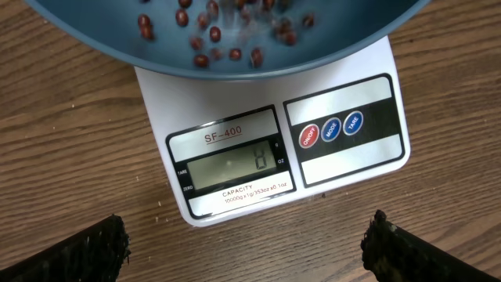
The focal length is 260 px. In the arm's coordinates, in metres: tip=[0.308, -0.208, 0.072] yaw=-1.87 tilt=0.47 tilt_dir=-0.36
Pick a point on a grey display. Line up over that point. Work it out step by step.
Grey display: pixel (218, 168)
Going straight down, the gripper lands at: (246, 196)
Gap right in the image ≈ -0.018 m
Gap up in the image ≈ 0.017 m
Image right, in the arm's axes = (cos(yaw), sin(yaw)) = (cos(-1.87), sin(-1.87)) = (-0.295, -0.956)
Image up, in the arm's axes = (-sin(yaw), cos(yaw)) = (0.956, -0.295)
Move = gap right × image right + gap up × image up = -0.018 × (-0.295, -0.956) + 0.017 × (0.956, -0.295) = (0.022, 0.012) m
New position = tip + move = (0.308, -0.208) + (0.022, 0.012) = (0.330, -0.196) m
Distance to move = √(0.022² + 0.012²) = 0.025 m
Lined up before moving (within 0.02 m)? 0.025 ≥ 0.02, so no
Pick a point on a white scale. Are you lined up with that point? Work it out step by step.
White scale: pixel (274, 140)
Going straight down, the gripper lands at: (246, 196)
Gap right in the image ≈ 0.016 m
Gap up in the image ≈ 0.035 m
Image right, in the arm's axes = (cos(yaw), sin(yaw)) = (cos(-1.87), sin(-1.87)) = (-0.295, -0.956)
Image up, in the arm's axes = (-sin(yaw), cos(yaw)) = (0.956, -0.295)
Move = gap right × image right + gap up × image up = 0.016 × (-0.295, -0.956) + 0.035 × (0.956, -0.295) = (0.029, -0.026) m
New position = tip + move = (0.308, -0.208) + (0.029, -0.026) = (0.337, -0.234) m
Distance to move = √(0.029² + (-0.026)²) = 0.039 m
Lined up (within 0.02 m)? 0.039 ≥ 0.02, so no
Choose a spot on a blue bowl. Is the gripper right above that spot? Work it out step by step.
Blue bowl: pixel (70, 12)
Going straight down, the gripper lands at: (246, 196)
Gap right in the image ≈ -0.060 m
Gap up in the image ≈ 0.075 m
Image right, in the arm's axes = (cos(yaw), sin(yaw)) = (cos(-1.87), sin(-1.87)) = (-0.295, -0.956)
Image up, in the arm's axes = (-sin(yaw), cos(yaw)) = (0.956, -0.295)
Move = gap right × image right + gap up × image up = -0.060 × (-0.295, -0.956) + 0.075 × (0.956, -0.295) = (0.089, 0.035) m
New position = tip + move = (0.308, -0.208) + (0.089, 0.035) = (0.397, -0.173) m
Distance to move = √(0.089² + 0.035²) = 0.096 m
Lined up (within 0.02 m)? 0.096 ≥ 0.02, so no
